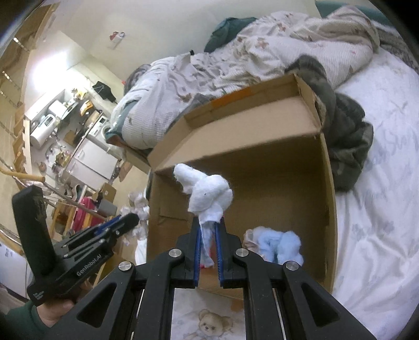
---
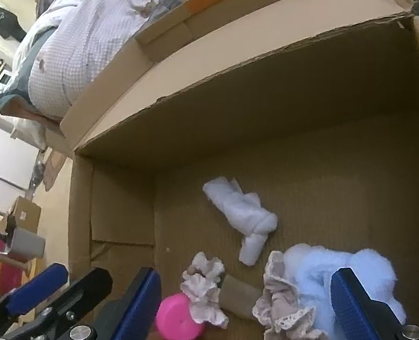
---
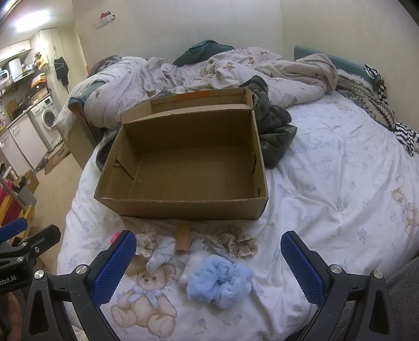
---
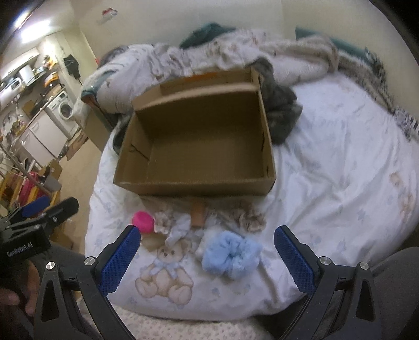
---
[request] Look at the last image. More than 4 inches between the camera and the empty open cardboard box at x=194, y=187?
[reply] Yes
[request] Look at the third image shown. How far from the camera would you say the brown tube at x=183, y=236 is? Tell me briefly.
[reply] Looks like 10.5 inches.
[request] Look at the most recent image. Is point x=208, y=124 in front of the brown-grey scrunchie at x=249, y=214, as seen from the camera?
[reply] No
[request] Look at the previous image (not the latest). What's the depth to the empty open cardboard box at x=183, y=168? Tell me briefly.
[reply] 15.0 inches.
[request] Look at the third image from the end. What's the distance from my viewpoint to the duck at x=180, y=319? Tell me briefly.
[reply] It's roughly 9.2 inches from the lens.
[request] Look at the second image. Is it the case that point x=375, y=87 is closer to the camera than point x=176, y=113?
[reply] Yes
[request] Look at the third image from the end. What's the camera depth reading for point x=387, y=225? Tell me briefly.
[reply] Looks like 7.0 inches.
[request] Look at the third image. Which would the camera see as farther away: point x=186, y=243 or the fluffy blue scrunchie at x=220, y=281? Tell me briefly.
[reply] Point x=186, y=243 is the farther one.
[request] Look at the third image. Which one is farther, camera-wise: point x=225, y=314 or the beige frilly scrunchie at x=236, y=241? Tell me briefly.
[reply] the beige frilly scrunchie at x=236, y=241
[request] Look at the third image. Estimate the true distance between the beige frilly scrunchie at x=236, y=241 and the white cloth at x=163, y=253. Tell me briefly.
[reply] Roughly 4.6 inches in a straight line.
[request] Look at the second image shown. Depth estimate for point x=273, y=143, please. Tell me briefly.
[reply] Looks like 9.9 inches.
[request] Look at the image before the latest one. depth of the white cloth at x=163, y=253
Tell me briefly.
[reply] It's roughly 9.6 inches from the lens.
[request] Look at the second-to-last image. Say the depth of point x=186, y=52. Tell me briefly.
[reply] The camera is 49.6 inches from point x=186, y=52.
